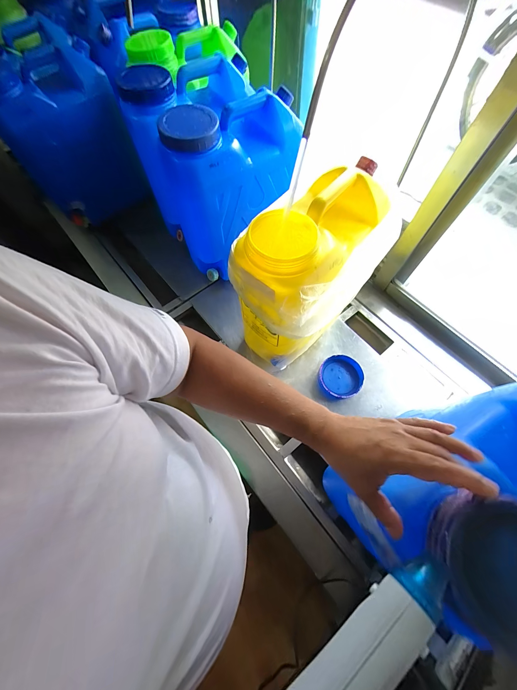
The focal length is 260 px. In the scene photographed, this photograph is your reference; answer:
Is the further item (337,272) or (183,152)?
(183,152)

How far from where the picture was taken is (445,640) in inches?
13.68

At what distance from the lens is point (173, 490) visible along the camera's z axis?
26.3 cm

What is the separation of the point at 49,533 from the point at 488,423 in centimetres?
47.9

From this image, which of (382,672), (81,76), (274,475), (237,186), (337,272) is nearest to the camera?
(382,672)

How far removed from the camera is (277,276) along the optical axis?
0.398 m

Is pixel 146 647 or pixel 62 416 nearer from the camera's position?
pixel 62 416

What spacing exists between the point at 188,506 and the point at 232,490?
0.079 m

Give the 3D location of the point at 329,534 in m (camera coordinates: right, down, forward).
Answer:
(0.154, 0.412, 0.565)

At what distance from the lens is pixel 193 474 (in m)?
0.296

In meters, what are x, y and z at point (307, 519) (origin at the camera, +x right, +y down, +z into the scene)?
(0.109, 0.391, 0.584)

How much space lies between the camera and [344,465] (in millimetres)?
285

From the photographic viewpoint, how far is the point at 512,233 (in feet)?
4.266

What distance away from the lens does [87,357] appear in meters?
0.181

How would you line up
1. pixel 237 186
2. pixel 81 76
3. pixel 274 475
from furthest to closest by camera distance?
1. pixel 81 76
2. pixel 274 475
3. pixel 237 186

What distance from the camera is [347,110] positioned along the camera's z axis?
1265 millimetres

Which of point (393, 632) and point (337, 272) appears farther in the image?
point (337, 272)

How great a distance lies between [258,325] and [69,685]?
0.488 metres

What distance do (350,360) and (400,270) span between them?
0.969 ft

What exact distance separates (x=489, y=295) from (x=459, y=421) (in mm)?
1008

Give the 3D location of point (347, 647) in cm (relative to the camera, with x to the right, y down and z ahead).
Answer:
(7.1, 24.0, 20.6)

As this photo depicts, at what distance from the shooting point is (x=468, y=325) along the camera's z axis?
931 millimetres

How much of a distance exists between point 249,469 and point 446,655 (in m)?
0.419
